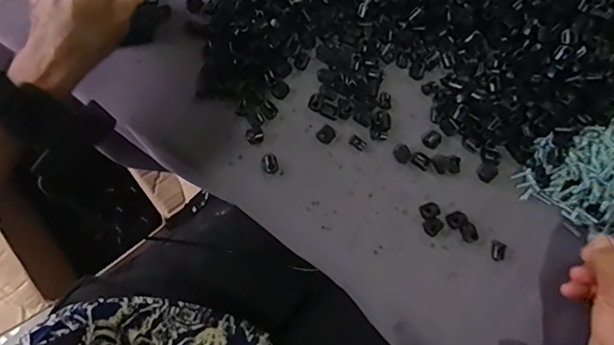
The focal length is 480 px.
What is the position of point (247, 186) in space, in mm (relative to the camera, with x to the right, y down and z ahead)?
(-51, 12, 407)

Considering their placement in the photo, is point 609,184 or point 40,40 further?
point 609,184

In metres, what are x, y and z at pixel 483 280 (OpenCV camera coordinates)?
(0.145, 0.089, 0.413)

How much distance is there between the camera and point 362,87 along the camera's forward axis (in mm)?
433

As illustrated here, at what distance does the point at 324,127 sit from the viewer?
1.391 feet

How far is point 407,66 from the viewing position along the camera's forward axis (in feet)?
1.47

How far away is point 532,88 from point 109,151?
45.0 centimetres

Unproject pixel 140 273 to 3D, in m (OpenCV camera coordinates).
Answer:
(-0.174, 0.106, 0.494)

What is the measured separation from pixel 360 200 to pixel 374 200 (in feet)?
0.04

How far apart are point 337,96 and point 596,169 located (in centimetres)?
22.3

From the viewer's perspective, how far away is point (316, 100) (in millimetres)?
426

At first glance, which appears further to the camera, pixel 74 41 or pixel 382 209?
pixel 382 209

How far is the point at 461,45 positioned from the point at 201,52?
9.29 inches

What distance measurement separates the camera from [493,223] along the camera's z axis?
42.4 centimetres

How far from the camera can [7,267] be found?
2.161 feet

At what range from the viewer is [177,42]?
430 millimetres

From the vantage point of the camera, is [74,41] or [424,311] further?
[424,311]

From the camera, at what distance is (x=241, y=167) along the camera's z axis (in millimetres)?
411

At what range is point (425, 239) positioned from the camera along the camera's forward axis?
0.41 meters

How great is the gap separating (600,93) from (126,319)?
447mm

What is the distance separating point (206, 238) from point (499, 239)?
28.2 centimetres
